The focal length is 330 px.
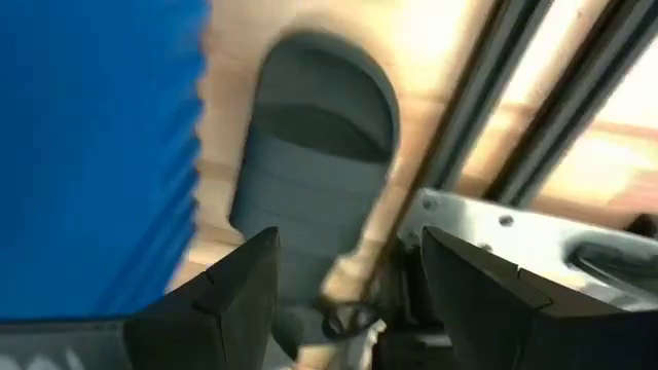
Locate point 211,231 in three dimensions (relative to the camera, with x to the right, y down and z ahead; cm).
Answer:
(-10.1, 4.2, 29.4)

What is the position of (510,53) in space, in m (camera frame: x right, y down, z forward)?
(0.096, -0.068, 0.174)

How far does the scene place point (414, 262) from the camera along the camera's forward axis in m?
0.24

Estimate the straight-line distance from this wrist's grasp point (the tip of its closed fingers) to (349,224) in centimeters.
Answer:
9.0

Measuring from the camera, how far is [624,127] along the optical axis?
0.20 m

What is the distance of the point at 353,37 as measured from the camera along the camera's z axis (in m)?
0.19

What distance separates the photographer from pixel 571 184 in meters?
0.23

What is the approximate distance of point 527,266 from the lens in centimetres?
25.1

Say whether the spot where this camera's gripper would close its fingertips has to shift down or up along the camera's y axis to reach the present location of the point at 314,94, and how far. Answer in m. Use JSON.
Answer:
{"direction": "up", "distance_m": 0.067}

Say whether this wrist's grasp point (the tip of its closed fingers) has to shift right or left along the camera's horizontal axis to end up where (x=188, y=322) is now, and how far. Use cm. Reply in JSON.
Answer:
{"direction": "left", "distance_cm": 3.2}

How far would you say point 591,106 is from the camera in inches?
7.05

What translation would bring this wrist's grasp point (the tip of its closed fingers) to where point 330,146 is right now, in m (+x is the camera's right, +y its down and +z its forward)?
(-0.009, -0.039, 0.076)

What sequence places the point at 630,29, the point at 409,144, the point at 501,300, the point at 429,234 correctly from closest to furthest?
the point at 501,300 < the point at 429,234 < the point at 630,29 < the point at 409,144

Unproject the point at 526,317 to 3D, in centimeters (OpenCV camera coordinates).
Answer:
(3.7, 2.4, 6.1)

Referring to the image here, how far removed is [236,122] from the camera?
22.7cm

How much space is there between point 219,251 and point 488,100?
0.821 feet

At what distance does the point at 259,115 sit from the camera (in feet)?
0.60

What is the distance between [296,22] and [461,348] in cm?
17.3

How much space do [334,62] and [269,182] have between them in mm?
72

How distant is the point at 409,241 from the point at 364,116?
0.355 ft

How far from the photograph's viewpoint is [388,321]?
0.744 ft

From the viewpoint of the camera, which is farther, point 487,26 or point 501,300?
point 487,26

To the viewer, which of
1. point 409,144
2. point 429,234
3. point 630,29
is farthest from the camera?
point 409,144

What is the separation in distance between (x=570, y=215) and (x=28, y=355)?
0.30 meters

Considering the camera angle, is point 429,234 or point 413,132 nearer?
point 429,234

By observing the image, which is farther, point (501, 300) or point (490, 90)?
point (490, 90)

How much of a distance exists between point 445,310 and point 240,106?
17.8cm
